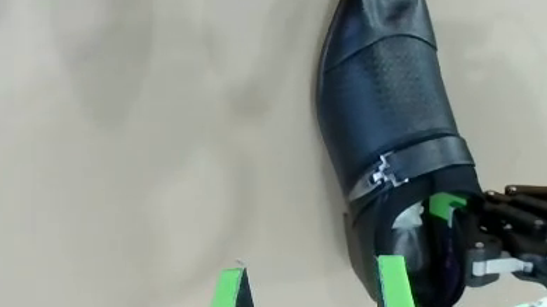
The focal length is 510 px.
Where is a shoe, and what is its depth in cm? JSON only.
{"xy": [400, 157], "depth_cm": 34.7}
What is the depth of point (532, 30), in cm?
45.2
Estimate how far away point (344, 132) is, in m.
0.371
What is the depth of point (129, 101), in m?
0.358
